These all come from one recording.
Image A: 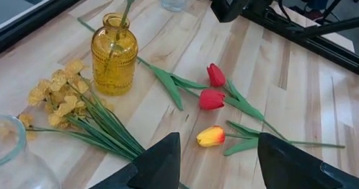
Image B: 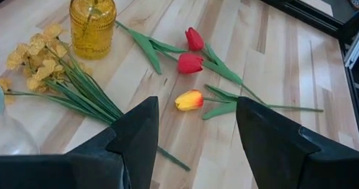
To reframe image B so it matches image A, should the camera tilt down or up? Up.
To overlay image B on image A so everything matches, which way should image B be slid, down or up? Down.
